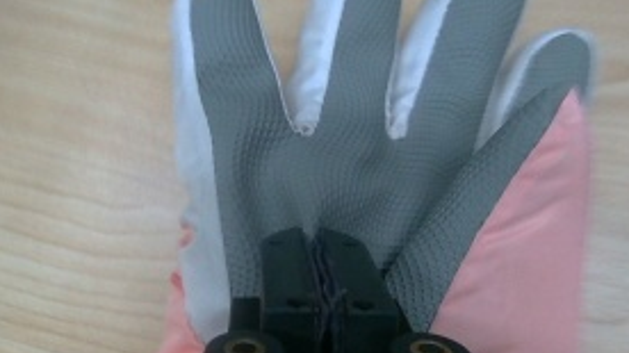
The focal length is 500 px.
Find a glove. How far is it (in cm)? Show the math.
Pixel: (411, 153)
Edge pixels: (188, 188), (587, 204)
Size in pixels = sqrt((587 - 188)^2 + (204 - 188)^2) = 399 px
Real size ≈ 12.6 cm
Distance from the camera = focal length * real size / size in pixels = 500 * 12.6 / 399 = 15.8 cm
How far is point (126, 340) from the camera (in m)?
0.161
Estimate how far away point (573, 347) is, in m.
0.139
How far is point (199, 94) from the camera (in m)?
0.162
